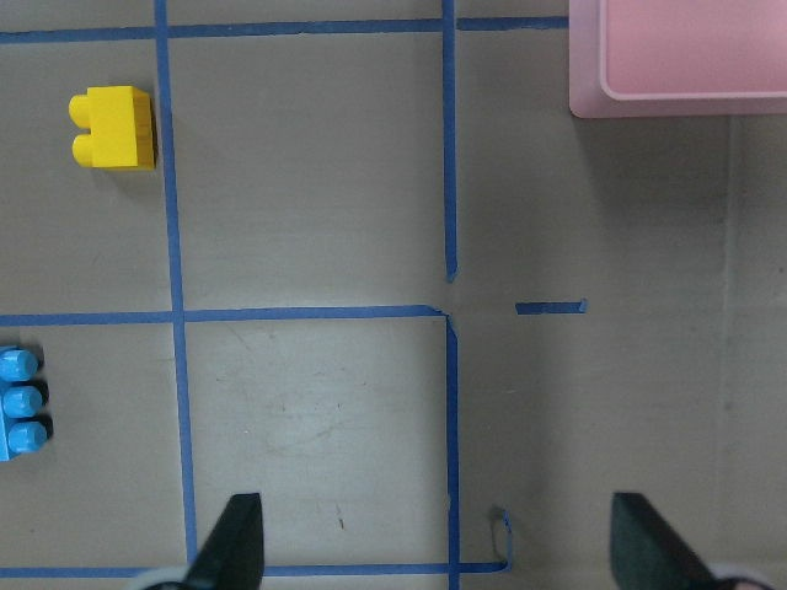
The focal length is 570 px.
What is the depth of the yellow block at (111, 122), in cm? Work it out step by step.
True span ≈ 6.5 cm
Endpoints: (110, 87), (114, 169)
Span in the image = √((114 − 110)² + (169 − 87)²) = 82 px
Depth = focal length × true span ÷ span in the image = 570 × 6.5 ÷ 82 = 45.2 cm
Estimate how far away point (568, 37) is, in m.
0.47
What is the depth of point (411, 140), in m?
0.48
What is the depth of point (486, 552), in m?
0.52
